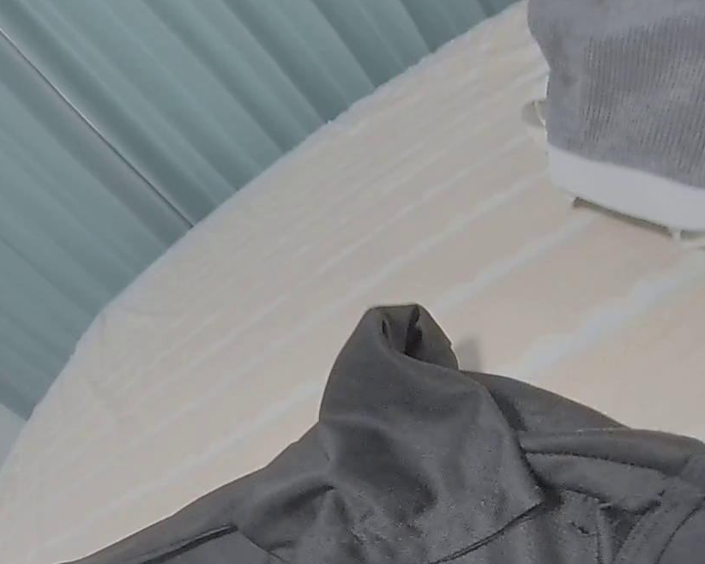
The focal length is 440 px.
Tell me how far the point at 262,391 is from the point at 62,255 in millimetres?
1672

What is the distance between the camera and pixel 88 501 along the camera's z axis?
0.382 m

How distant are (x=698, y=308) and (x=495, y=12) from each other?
1.466m

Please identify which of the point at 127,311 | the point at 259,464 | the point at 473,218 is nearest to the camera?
the point at 259,464

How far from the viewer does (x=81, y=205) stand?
149.5cm

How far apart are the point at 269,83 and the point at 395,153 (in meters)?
0.973

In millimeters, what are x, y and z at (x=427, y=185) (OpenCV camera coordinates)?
(69, -91, 418)

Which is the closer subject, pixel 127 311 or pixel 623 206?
pixel 623 206

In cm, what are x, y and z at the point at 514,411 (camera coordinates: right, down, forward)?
(6.5, 5.0, 16.4)

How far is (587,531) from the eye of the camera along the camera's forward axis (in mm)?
114

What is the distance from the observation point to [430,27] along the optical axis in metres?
1.314

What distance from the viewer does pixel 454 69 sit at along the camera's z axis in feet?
2.422

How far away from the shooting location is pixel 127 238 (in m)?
1.574

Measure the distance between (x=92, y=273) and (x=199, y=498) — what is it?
1673 mm

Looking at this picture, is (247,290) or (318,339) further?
(247,290)

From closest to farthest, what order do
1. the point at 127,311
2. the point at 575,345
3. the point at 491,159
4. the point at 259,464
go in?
the point at 575,345
the point at 259,464
the point at 491,159
the point at 127,311

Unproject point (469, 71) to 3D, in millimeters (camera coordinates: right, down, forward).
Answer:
(176, -331, 668)

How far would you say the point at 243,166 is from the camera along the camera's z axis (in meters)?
1.480

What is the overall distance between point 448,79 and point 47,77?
1.306 m

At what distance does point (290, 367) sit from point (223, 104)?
4.196 ft

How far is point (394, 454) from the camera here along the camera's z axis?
0.169 metres

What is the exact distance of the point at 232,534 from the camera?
0.705ft

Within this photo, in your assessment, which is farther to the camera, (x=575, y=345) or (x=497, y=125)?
(x=497, y=125)
